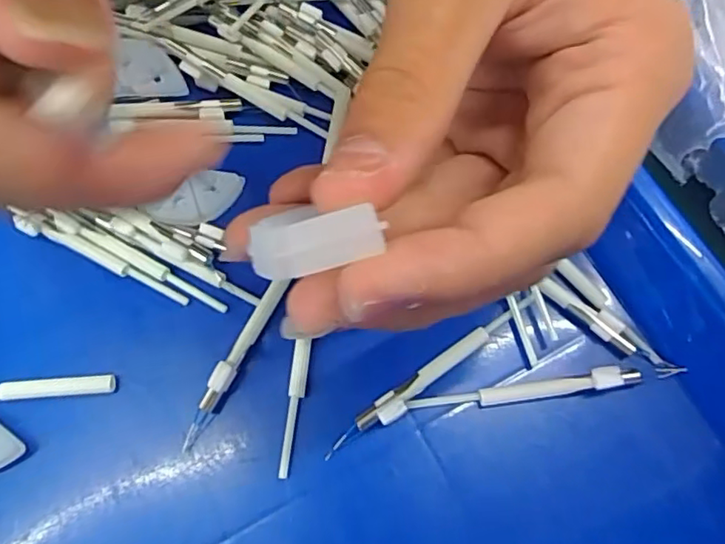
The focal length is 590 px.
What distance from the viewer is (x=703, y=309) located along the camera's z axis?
16.6cm

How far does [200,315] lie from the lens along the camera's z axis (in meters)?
0.19

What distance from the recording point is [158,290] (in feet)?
0.62

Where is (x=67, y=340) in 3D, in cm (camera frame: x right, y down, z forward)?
(-9.2, 2.1, 18.7)

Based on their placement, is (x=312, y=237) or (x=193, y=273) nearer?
(x=312, y=237)

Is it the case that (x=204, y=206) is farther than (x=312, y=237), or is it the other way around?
(x=204, y=206)

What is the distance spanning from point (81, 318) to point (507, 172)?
0.14 m

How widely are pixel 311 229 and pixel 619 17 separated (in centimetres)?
7.6

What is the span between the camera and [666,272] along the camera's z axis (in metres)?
0.17

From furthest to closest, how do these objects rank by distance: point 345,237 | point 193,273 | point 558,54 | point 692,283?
point 193,273 → point 692,283 → point 558,54 → point 345,237

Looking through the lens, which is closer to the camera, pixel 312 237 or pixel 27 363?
pixel 312 237

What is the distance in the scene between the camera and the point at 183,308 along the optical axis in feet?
0.62

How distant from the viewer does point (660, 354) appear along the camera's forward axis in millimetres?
179

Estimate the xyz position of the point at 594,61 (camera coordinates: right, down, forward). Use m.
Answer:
(0.047, -0.042, 0.116)

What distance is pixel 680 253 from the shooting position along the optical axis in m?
0.17

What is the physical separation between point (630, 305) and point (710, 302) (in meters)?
0.02

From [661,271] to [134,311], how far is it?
0.534ft

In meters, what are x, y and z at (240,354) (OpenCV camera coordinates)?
(-0.037, 0.025, 0.180)

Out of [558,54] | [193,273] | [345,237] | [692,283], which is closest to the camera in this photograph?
[345,237]

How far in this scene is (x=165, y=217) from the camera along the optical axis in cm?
19.3

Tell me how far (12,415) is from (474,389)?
0.457 feet

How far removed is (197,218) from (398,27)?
10.5 centimetres

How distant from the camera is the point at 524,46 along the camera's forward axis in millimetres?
128
